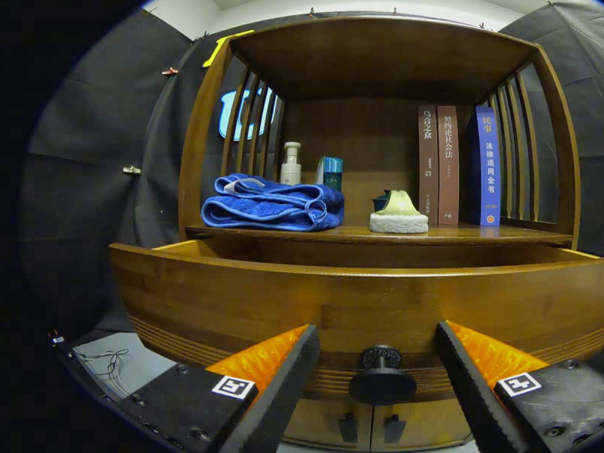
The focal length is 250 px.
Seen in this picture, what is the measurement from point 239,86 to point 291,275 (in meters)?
0.446

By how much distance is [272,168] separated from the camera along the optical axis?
60.7 centimetres

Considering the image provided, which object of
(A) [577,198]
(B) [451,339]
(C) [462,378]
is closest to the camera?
(C) [462,378]

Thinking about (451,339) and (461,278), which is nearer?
(451,339)

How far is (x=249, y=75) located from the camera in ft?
1.356

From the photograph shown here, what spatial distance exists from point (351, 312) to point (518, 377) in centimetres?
10.2

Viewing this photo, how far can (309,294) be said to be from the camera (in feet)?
0.472

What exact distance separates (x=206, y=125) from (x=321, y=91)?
1.159 ft

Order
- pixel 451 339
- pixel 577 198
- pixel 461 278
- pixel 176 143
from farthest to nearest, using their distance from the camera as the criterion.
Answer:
pixel 176 143, pixel 577 198, pixel 461 278, pixel 451 339

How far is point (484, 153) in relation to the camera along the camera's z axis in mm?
336

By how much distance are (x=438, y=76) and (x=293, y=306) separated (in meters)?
0.554

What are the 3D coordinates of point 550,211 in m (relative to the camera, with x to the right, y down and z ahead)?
(0.872, -0.070, 0.551)

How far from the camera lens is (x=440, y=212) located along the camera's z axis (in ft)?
1.289

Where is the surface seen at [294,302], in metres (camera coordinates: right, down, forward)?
(-0.007, 0.053, 0.147)

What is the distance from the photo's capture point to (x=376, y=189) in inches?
22.61

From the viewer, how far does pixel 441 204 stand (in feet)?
1.280

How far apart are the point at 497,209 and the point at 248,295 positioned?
1.397 feet

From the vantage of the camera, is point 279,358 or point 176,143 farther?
point 176,143

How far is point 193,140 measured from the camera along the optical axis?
0.320 m

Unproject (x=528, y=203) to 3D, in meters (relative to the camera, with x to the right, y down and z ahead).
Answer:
(0.395, -0.052, 0.304)

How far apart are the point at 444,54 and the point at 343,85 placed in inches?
10.29

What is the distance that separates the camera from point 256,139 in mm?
500

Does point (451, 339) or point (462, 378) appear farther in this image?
point (451, 339)
